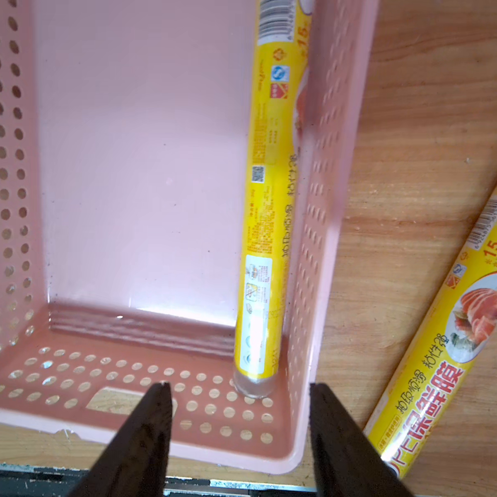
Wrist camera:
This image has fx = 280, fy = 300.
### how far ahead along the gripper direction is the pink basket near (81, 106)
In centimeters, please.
~19.5 centimeters

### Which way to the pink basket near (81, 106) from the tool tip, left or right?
Left

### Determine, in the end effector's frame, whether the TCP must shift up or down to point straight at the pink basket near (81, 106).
Up

